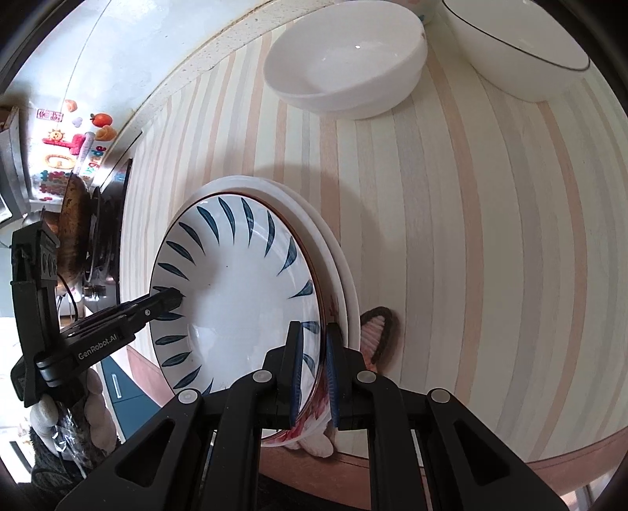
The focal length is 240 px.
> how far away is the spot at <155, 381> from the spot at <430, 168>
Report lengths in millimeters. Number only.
454
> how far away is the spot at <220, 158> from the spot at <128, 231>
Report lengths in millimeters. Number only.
295
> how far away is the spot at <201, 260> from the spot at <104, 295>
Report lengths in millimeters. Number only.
541
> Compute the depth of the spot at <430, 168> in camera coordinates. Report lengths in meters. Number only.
0.135
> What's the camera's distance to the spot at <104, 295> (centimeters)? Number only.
45.3
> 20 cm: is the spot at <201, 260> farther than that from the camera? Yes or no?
No
